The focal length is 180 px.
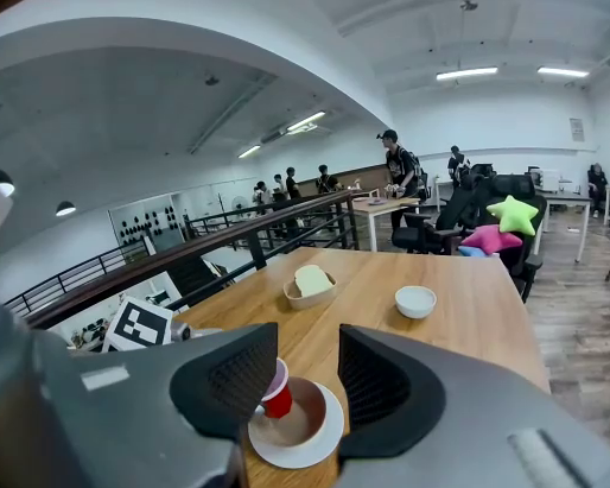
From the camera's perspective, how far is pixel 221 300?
2.170 feet

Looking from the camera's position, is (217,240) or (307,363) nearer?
(307,363)

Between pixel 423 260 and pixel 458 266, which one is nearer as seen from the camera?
pixel 458 266

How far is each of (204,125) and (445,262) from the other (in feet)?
19.851

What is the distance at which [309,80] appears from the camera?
4.520 ft

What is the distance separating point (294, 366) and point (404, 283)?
427mm

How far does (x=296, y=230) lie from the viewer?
3.103 meters

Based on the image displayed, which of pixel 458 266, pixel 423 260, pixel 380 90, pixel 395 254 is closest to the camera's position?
pixel 458 266

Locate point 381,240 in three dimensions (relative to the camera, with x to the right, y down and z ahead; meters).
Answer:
(1.485, -0.068, 3.315)

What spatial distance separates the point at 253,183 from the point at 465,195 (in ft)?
20.610

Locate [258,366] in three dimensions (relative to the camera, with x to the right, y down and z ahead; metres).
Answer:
(-0.025, 0.066, 0.085)

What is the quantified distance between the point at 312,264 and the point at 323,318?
393mm

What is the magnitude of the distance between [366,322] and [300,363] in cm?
19.4

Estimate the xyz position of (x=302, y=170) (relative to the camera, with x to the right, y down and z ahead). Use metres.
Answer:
(-0.111, -2.715, 6.311)

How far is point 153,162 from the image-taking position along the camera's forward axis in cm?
471.7

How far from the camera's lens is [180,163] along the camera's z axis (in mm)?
5366

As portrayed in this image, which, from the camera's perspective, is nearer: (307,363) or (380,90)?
(307,363)

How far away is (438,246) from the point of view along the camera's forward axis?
1486 mm

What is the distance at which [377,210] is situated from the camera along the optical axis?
196.0 cm

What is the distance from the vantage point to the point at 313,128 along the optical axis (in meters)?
4.666

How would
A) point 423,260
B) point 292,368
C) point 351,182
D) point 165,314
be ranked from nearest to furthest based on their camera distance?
point 165,314
point 292,368
point 423,260
point 351,182

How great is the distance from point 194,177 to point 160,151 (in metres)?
1.494

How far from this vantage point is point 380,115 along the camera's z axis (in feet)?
9.591
